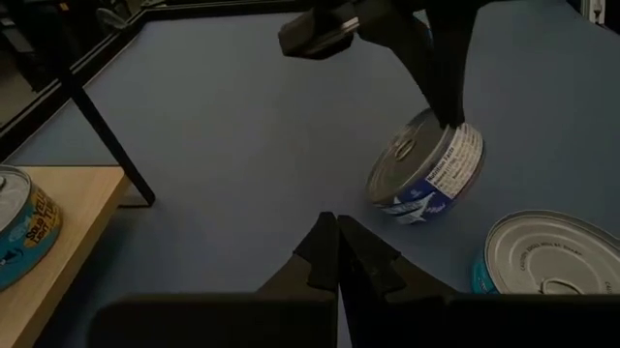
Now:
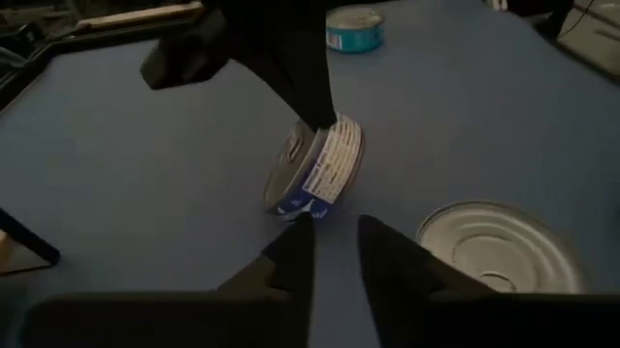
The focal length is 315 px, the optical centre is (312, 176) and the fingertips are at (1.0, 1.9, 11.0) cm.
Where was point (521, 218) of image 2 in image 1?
[595, 235]
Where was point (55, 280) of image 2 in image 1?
[152, 220]
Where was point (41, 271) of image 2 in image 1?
[143, 209]
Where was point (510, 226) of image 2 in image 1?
[582, 241]
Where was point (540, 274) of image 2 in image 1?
[610, 289]
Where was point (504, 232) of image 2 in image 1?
[575, 245]
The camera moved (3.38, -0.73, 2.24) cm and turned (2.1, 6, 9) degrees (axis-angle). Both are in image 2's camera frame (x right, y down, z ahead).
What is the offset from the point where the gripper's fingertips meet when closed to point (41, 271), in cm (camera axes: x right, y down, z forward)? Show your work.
Same point in image 1: (143, 209)
Lens distortion: small
Without the rotation = (143, 209) rotated by (-2.1, -6, -9) degrees = (106, 254)
Parallax in x = 106 - 41 = 65 px
Pixels from centre = 106 - 312 = -206 px
Depth = (focal length * move right - pixels from centre * move ahead) / parallax = (315 * 3.38 - (-206) * 2.24) / 65 = (1064.7 - (-461.44)) / 65 = 1526.14 / 65 = 23.5 cm
Right of the camera ≈ -20.5 cm
Down from the camera ≈ 7.1 cm
From the fingertips = (right, down, depth) - fingertips = (-20.5, 7.1, 23.5) - (1.0, 1.9, 11.0) = (-21.5, 5.2, 12.5) cm
If I closed now, would that point be between the fingertips? no
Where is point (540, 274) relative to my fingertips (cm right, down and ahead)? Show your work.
Same point in image 1: (610, 289)
Lens distortion: small
Without the rotation = (610, 289) rotated by (-2.1, -6, -9) degrees = (569, 249)
Parallax in x = 569 - 540 = 29 px
Pixels from centre = 569 - 312 = 257 px
Depth = (focal length * move right - pixels from centre * move ahead) / parallax = (315 * 3.38 - 257 * 2.24) / 29 = (1064.7 - 575.68) / 29 = 489.02 / 29 = 16.9 cm
Right of the camera ≈ 12.4 cm
Down from the camera ≈ 5.4 cm
From the fingertips = (right, down, depth) - fingertips = (12.4, 5.4, 16.9) - (1.0, 1.9, 11.0) = (11.4, 3.5, 5.9) cm
If I closed now, would that point be between the fingertips? no
